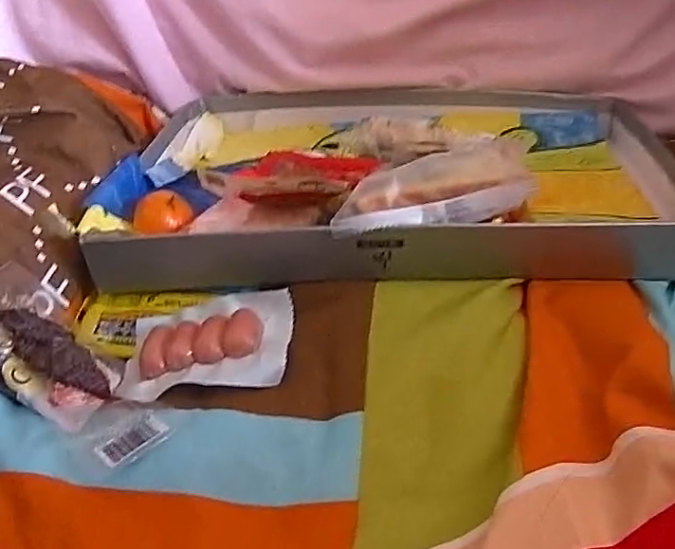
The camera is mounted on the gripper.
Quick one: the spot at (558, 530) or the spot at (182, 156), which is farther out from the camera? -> The spot at (182, 156) sits farther back.
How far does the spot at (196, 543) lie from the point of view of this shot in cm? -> It's 26.8 centimeters away.
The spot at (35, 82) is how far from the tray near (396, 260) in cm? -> About 31.7 centimeters.
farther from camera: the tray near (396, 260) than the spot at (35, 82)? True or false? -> False.
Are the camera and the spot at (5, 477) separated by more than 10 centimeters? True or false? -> True.
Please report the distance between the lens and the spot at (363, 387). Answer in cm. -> The spot at (363, 387) sits about 31.5 centimeters away.
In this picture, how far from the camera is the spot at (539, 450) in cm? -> Its depth is about 27.7 centimeters.
